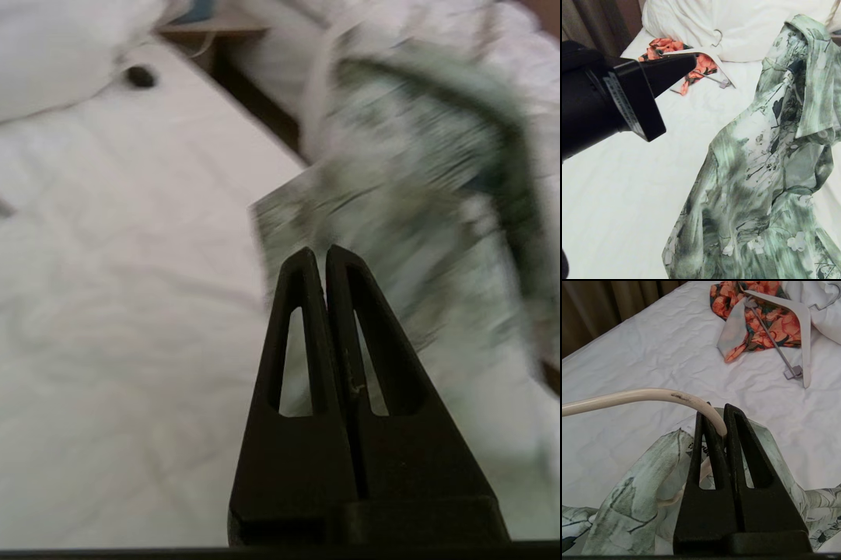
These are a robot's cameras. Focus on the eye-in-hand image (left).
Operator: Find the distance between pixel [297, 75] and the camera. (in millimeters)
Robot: ~1566 millimeters
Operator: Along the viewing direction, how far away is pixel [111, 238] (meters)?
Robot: ~0.681 meters
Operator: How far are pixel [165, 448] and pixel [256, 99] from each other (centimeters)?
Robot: ~148.2 centimeters
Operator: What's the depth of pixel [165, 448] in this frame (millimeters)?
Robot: ~491 millimeters
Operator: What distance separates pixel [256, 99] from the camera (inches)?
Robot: ~68.6 inches
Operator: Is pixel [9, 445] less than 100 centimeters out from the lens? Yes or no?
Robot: yes
